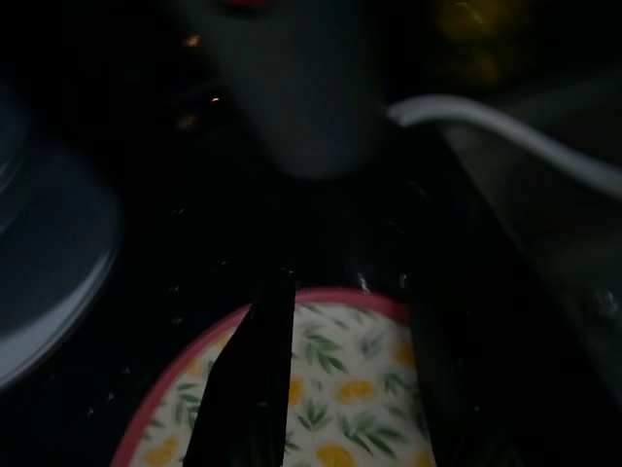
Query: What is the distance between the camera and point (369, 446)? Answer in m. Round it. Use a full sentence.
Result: In this image, the depth of point (369, 446) is roughly 0.19 meters.
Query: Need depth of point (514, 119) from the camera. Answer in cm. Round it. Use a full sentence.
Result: The distance between the lens and point (514, 119) is 30 centimeters.
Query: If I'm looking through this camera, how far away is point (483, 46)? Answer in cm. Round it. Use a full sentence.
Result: From the lens, point (483, 46) is about 32 centimeters away.
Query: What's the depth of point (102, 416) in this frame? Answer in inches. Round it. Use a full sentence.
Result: The camera is separated from point (102, 416) by 10 inches.
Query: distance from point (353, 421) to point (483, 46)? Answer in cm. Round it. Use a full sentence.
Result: As the crow flies, point (353, 421) to point (483, 46) is 30 centimeters.
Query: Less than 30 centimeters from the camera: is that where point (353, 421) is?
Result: yes
